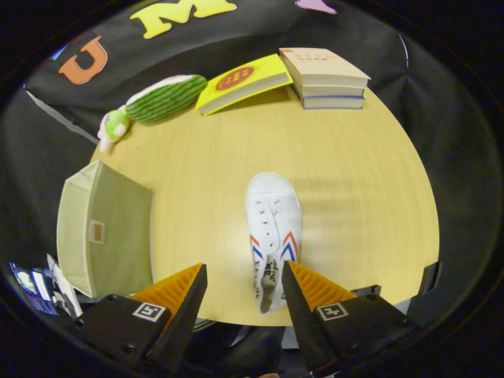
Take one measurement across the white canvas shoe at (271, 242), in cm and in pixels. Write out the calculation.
Real size ≈ 7.1 cm
Edge pixels: (250, 245), (300, 239)
Apparent size = √((300 − 250)² + (245 − 239)²) = 50 px
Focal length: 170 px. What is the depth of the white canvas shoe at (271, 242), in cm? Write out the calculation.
Depth = focal length × real size ÷ apparent size = 170 × 7.1 ÷ 50 = 24.1 cm
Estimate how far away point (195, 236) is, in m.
0.31
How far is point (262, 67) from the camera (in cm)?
32.3
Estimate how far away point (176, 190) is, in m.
0.36
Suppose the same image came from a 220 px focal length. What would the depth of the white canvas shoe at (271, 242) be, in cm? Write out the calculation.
Depth = focal length × real size ÷ apparent size = 220 × 7.1 ÷ 50 = 31.2 cm
